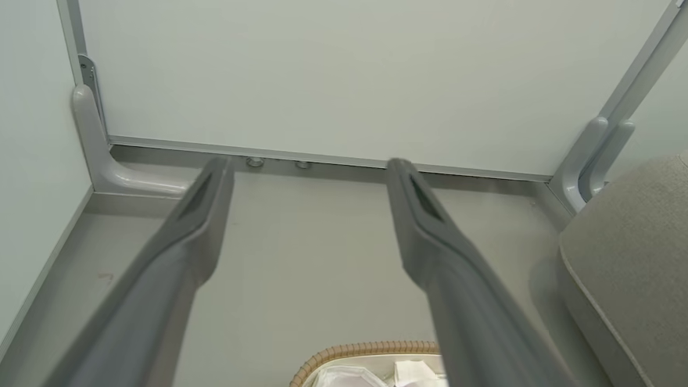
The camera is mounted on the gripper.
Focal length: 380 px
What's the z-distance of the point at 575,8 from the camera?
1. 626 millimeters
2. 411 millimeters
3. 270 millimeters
1
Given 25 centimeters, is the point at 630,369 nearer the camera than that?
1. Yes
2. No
2
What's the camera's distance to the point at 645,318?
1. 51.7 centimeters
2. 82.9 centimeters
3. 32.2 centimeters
1
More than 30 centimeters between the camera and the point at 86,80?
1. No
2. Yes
2
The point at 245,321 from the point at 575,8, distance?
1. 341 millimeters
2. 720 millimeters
2
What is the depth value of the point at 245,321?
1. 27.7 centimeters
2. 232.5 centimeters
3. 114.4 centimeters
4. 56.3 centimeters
4
